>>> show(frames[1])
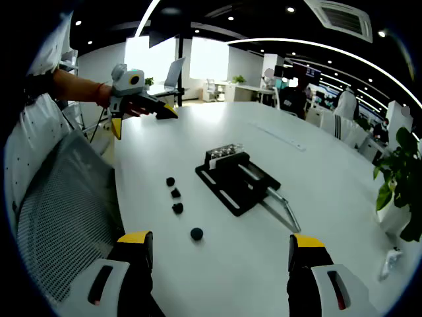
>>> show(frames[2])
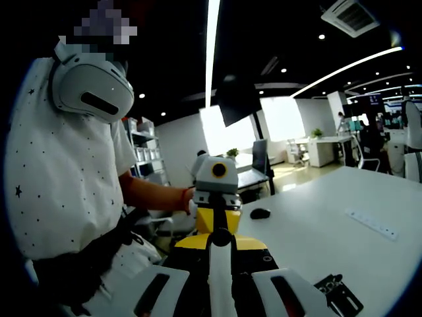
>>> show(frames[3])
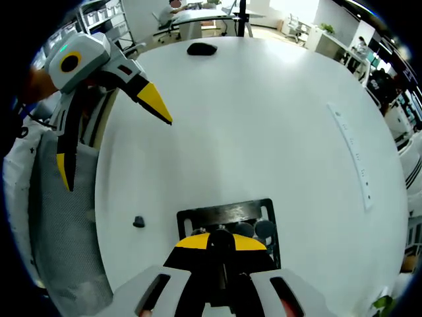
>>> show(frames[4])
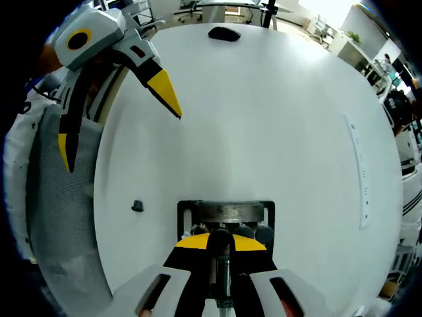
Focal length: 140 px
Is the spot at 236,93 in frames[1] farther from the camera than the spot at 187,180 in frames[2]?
no
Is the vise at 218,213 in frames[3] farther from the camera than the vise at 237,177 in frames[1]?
no
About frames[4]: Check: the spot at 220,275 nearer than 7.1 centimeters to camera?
no
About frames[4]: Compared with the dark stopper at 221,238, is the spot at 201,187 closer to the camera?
no
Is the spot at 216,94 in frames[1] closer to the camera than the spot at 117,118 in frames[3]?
no
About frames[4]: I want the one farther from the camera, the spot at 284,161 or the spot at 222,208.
the spot at 284,161
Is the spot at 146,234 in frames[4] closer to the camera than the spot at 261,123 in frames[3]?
yes
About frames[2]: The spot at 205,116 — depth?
426.0 centimeters
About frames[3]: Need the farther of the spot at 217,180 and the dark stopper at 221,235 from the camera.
the spot at 217,180
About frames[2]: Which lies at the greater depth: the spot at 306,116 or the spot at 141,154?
the spot at 306,116
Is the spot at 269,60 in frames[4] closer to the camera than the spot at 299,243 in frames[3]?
no
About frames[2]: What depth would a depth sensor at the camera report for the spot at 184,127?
425.1 centimeters
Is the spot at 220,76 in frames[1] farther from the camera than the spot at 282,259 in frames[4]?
yes
